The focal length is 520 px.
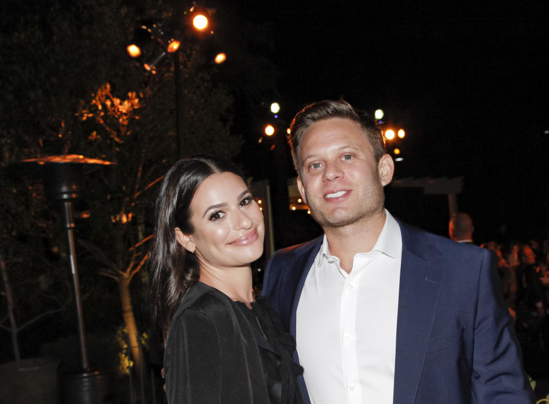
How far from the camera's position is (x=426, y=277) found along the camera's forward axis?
2115 mm

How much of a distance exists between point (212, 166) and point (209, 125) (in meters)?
6.99

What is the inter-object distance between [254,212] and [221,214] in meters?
0.18

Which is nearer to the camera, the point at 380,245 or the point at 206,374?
the point at 206,374

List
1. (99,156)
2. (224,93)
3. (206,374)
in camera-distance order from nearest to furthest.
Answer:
(206,374) < (99,156) < (224,93)

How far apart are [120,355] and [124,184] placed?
3181 mm

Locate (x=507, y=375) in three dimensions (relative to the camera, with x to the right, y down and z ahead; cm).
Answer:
(89, 66, 198)

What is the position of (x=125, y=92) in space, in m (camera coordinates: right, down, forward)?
(-2.38, -1.75, 8.29)

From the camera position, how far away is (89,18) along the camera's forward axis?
813 centimetres

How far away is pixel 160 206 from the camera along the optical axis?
8.07 feet

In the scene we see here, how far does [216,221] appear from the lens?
92.2 inches

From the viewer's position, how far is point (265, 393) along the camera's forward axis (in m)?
1.99

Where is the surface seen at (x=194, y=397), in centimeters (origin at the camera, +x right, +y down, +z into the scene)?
(-28, 69, 182)

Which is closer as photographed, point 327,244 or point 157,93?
point 327,244

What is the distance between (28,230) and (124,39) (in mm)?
3312

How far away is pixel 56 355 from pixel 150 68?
659cm

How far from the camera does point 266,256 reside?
12978mm

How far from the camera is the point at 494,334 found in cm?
199

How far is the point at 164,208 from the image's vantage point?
7.99 ft

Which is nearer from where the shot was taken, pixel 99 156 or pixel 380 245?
pixel 380 245

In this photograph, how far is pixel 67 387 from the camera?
5647 mm

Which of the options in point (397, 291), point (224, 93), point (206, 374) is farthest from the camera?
point (224, 93)

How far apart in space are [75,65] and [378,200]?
6.77 metres
